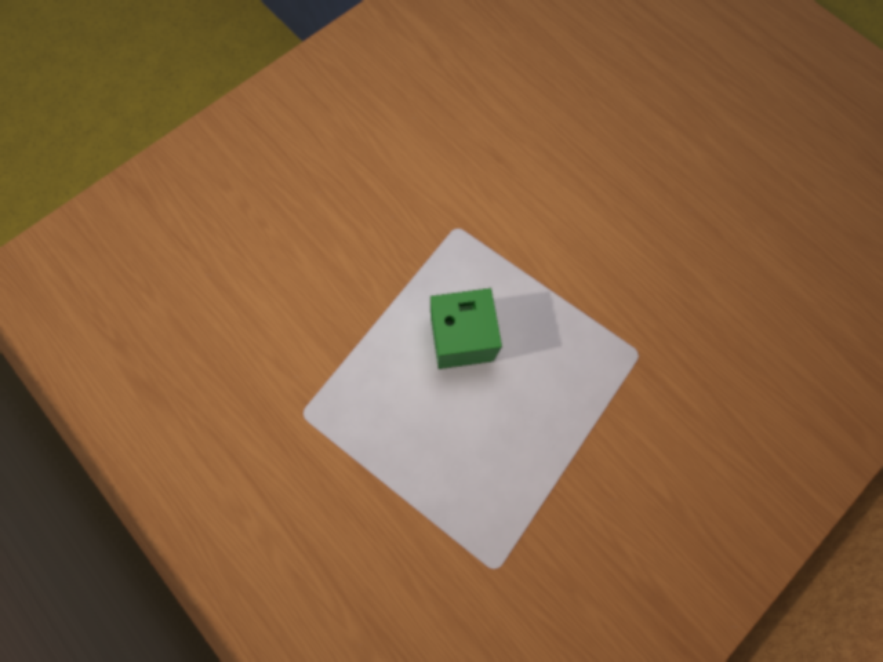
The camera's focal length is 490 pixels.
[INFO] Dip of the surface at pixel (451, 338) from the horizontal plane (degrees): 0 deg
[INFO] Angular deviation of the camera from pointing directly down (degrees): 15 deg
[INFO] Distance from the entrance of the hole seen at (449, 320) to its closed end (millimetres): 24 mm
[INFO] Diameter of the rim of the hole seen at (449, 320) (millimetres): 12 mm
